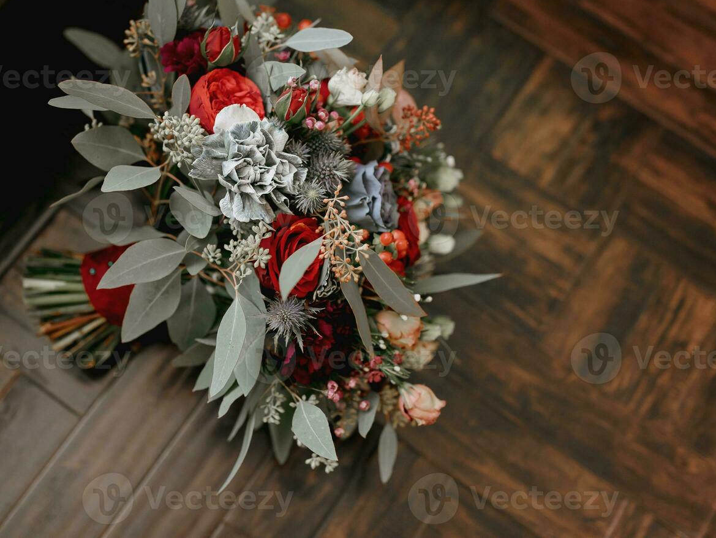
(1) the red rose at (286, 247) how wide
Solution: Just about 0.057m.
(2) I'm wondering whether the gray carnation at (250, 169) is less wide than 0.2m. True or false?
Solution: true
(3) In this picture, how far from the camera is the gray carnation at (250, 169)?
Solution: The depth is 0.566m.
